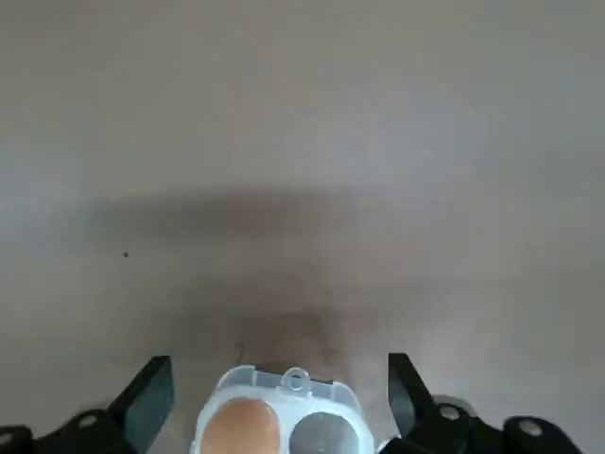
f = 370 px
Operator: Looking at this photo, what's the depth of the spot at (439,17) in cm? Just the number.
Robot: 21.2
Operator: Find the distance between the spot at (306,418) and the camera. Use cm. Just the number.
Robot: 21.2
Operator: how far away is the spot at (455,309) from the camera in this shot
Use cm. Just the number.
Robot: 22.9
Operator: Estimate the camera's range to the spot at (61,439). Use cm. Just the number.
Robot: 9.1
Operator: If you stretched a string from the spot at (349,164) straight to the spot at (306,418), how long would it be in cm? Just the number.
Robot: 15.2
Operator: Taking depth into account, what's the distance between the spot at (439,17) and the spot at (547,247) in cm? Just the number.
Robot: 15.3
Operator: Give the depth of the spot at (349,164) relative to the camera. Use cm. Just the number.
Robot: 22.2
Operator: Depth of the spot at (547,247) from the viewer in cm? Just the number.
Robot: 22.4
